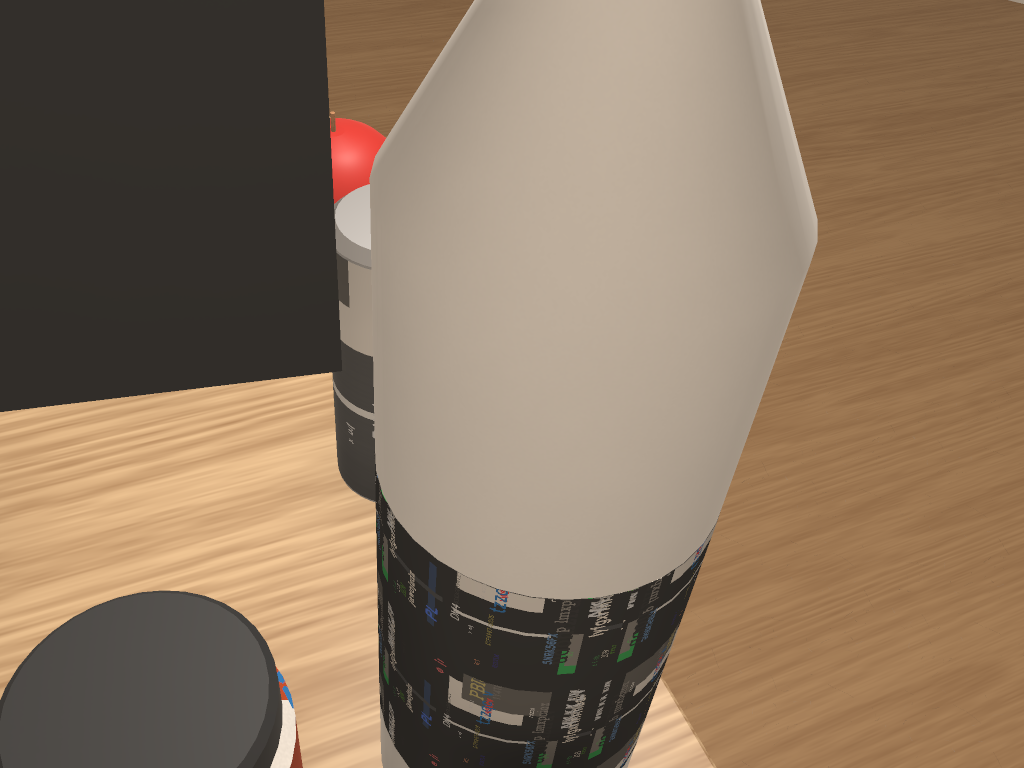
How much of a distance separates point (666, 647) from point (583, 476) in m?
0.10

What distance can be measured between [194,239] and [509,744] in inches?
6.51

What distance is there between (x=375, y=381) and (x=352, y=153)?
0.31 m

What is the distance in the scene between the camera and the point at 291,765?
233 millimetres

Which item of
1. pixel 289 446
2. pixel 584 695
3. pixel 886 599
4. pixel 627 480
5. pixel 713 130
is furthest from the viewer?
pixel 886 599

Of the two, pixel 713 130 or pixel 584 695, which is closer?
pixel 713 130

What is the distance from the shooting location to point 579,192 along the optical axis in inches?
6.26

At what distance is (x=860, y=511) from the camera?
4.079 ft

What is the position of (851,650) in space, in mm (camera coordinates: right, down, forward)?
(374, 294, 1098)

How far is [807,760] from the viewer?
3.284ft

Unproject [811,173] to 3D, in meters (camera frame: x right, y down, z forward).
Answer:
(0.546, -0.384, 1.816)

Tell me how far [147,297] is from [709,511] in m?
0.18

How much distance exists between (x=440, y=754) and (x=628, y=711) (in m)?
0.06

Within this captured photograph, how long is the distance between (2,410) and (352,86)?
5.596 ft

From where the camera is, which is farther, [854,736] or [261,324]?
[854,736]

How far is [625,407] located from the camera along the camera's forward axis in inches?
6.99

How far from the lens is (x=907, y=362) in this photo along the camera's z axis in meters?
1.46

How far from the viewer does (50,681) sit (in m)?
0.22

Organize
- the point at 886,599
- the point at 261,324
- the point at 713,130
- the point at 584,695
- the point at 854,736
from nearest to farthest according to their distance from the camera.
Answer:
the point at 713,130
the point at 584,695
the point at 261,324
the point at 854,736
the point at 886,599

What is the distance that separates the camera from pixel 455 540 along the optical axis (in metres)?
0.21

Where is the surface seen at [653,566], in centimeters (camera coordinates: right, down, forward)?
(3.1, 4.0, 21.9)

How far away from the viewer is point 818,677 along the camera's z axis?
3.510 feet

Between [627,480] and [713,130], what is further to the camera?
[627,480]
